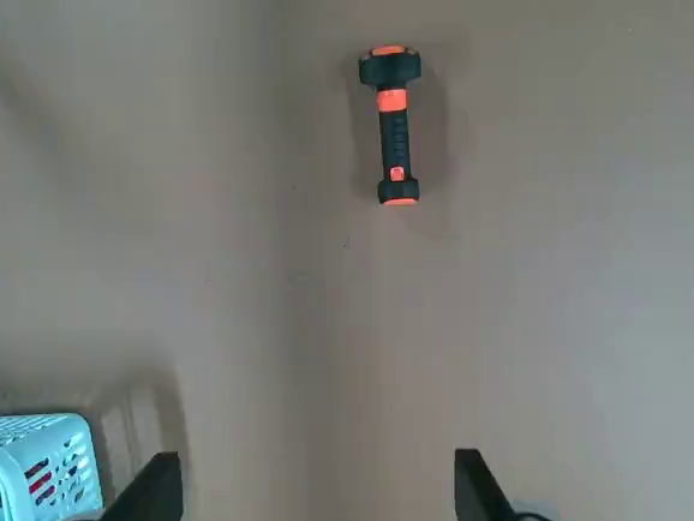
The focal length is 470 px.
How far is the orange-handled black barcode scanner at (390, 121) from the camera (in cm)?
49.7
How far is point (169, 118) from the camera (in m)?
0.61
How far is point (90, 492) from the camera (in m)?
0.69
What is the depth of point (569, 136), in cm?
55.8
